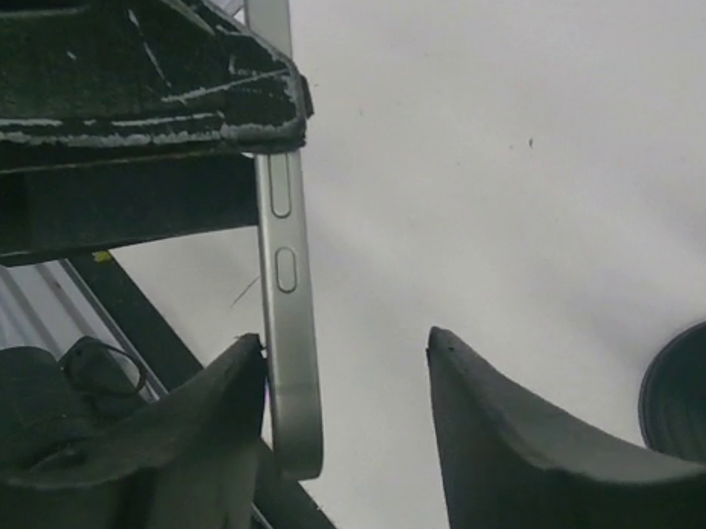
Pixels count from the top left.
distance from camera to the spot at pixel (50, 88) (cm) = 8
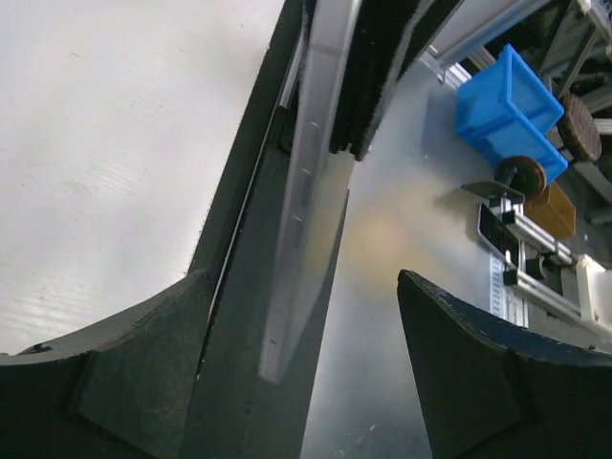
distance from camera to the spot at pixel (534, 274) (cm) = 74
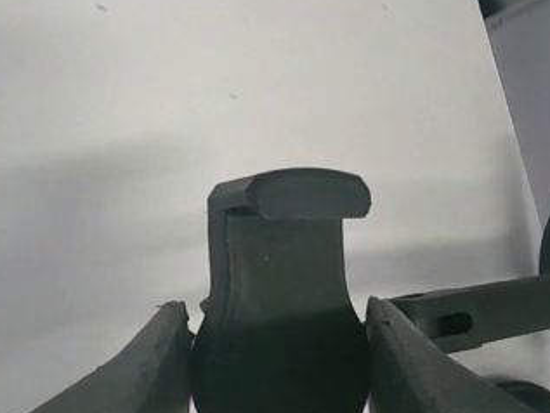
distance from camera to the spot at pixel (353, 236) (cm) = 26
